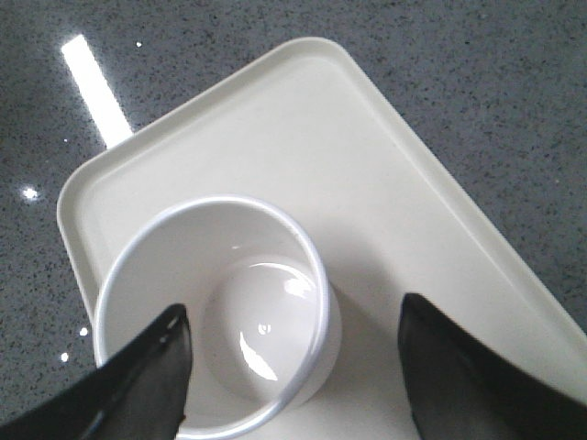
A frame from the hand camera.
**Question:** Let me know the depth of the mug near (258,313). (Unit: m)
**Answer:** 0.257 m

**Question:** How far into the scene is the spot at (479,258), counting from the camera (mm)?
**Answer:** 244 mm

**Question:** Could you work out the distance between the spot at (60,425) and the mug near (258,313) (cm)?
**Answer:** 19.4 cm

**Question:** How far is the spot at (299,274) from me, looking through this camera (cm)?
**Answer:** 26.2 cm

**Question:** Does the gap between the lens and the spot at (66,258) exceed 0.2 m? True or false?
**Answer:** true

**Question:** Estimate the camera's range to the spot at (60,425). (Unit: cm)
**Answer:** 6.6 cm

